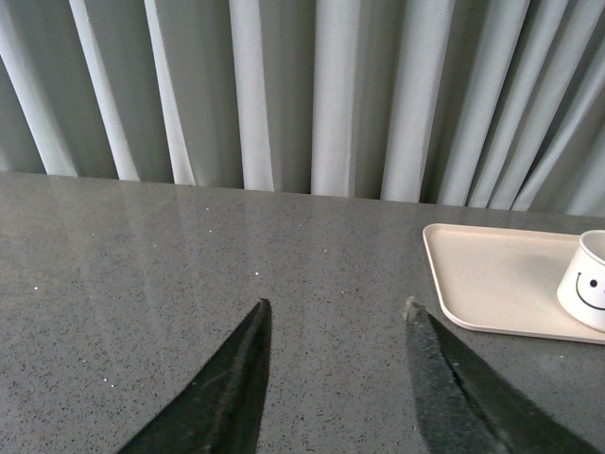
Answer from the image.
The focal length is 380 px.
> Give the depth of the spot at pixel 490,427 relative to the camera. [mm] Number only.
62
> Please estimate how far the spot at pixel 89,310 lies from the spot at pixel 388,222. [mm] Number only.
443
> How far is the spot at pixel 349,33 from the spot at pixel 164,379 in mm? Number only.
501
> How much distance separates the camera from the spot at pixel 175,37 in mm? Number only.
564
